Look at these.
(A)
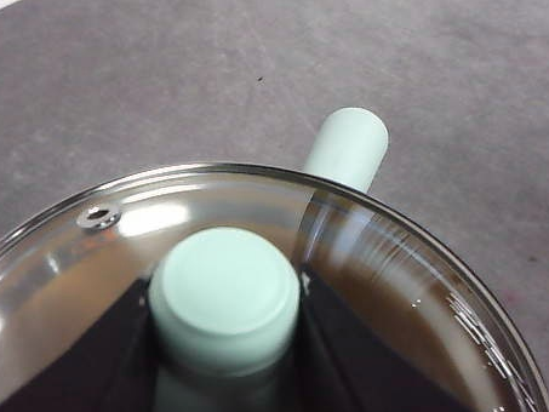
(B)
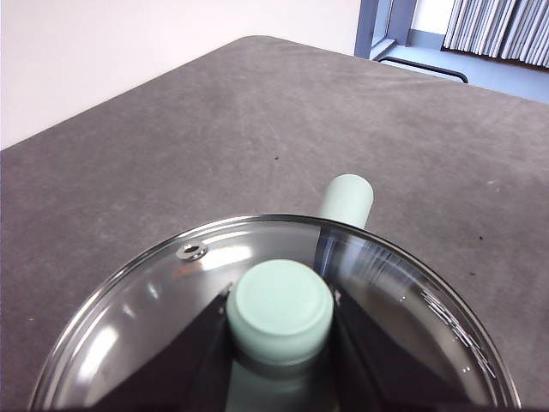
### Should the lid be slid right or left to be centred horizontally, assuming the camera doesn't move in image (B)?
right

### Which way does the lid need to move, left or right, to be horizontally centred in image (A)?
right

